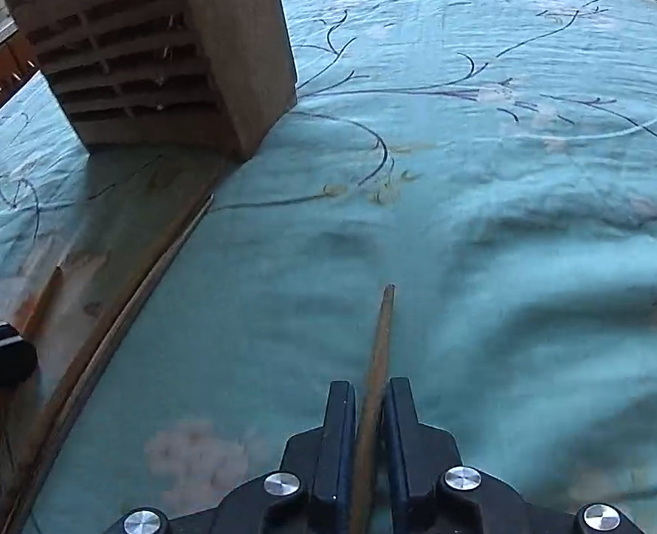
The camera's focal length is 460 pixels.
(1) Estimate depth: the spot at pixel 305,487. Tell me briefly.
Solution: From the viewpoint of this photo, the spot at pixel 305,487 is 0.077 meters away.
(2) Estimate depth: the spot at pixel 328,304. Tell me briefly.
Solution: From the viewpoint of this photo, the spot at pixel 328,304 is 0.151 meters away.
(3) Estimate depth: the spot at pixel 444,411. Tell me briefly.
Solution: From the viewpoint of this photo, the spot at pixel 444,411 is 0.119 meters away.
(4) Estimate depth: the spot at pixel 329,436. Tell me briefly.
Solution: From the viewpoint of this photo, the spot at pixel 329,436 is 0.096 meters away.
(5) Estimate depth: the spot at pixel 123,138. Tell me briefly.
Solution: From the viewpoint of this photo, the spot at pixel 123,138 is 0.245 meters away.
